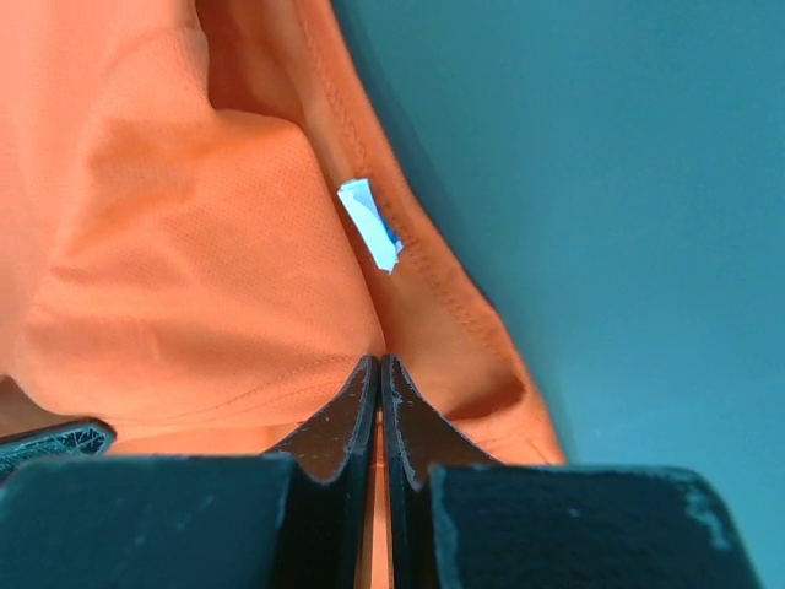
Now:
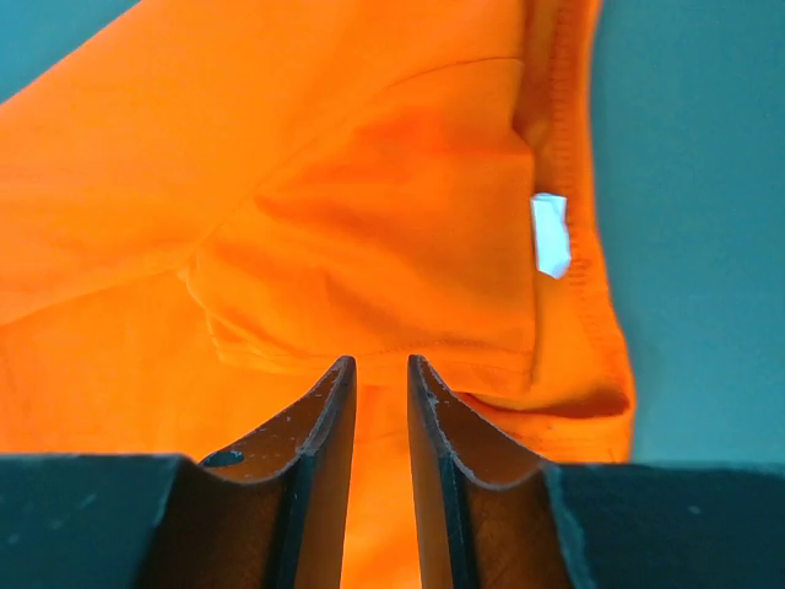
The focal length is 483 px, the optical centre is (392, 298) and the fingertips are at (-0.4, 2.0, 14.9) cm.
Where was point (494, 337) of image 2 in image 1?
[350, 349]
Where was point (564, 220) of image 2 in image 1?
[378, 204]
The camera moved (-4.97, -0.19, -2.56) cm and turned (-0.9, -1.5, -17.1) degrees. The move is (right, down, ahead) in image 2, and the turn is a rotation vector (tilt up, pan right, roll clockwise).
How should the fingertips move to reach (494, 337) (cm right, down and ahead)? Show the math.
Match in image 1: (350, 349)
Lens distortion: small
Without the rotation = (350, 349) rotated by (0.9, 1.5, 17.1) degrees = (351, 329)
Shift in x = 351 - 494 = -143 px
Pixels from centre = 351 - 392 = -41 px
Depth = (focal length * move right - pixels from centre * move ahead) / shift = (483 * (-4.97) - (-41) * (-2.56)) / (-143) = (-2400.51 - 104.96) / (-143) = -2505.47 / (-143) = 17.5 cm
Right of the camera = (x - centre x) * depth / focal length = (494 - 392) * 17.5 / 483 = 3.7 cm
Down from the camera = (y - centre y) * depth / focal length = (337 - 298) * 17.5 / 483 = 1.4 cm
From the fingertips = (right, down, depth) - fingertips = (3.7, 1.4, 17.5) - (-0.4, 2.0, 14.9) = (4.1, -0.6, 2.6) cm
Between the fingers? no
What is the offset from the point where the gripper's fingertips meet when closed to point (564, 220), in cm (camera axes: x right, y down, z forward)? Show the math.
Match in image 1: (378, 204)
Lens distortion: small
Without the rotation = (378, 204) rotated by (0.9, 1.5, 17.1) degrees = (420, 198)
Shift in x = 420 - 564 = -144 px
Pixels from centre = 420 - 392 = 28 px
Depth = (focal length * move right - pixels from centre * move ahead) / shift = (483 * (-4.97) - 28 * (-2.56)) / (-144) = (-2400.51 - (-71.68)) / (-144) = -2328.83 / (-144) = 16.2 cm
Right of the camera = (x - centre x) * depth / focal length = (564 - 392) * 16.2 / 483 = 5.8 cm
Down from the camera = (y - centre y) * depth / focal length = (220 - 298) * 16.2 / 483 = -2.6 cm
From the fingertips = (right, down, depth) - fingertips = (5.8, -2.6, 16.2) - (-0.4, 2.0, 14.9) = (6.2, -4.6, 1.3) cm
Between the fingers? no
